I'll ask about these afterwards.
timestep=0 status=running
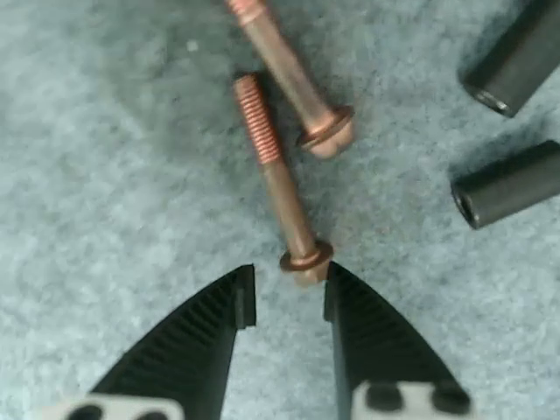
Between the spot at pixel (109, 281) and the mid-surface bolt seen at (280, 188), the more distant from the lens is the spot at pixel (109, 281).
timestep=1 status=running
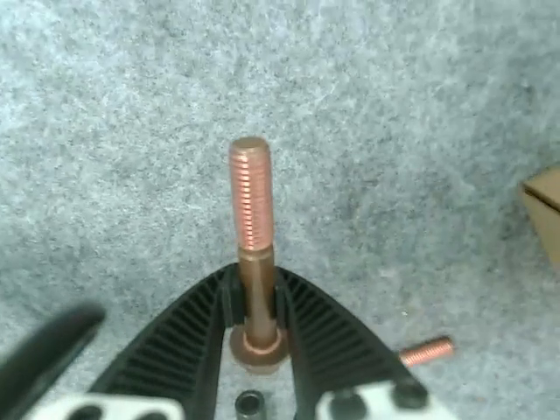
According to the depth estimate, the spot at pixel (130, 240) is 19 centimetres from the camera.
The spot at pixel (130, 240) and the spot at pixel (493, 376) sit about 22 centimetres from each other.
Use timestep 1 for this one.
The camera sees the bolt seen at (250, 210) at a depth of 10 centimetres.
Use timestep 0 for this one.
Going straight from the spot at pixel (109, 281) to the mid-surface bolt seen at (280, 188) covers 8 centimetres.
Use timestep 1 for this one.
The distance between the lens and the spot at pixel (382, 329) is 22 centimetres.
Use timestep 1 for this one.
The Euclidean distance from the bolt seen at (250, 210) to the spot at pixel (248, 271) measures 2 centimetres.
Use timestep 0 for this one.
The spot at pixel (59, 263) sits 15 centimetres from the camera.
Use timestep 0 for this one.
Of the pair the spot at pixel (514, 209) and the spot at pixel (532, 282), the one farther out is the spot at pixel (532, 282).
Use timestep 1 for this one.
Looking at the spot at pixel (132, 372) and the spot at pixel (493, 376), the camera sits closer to the spot at pixel (132, 372).
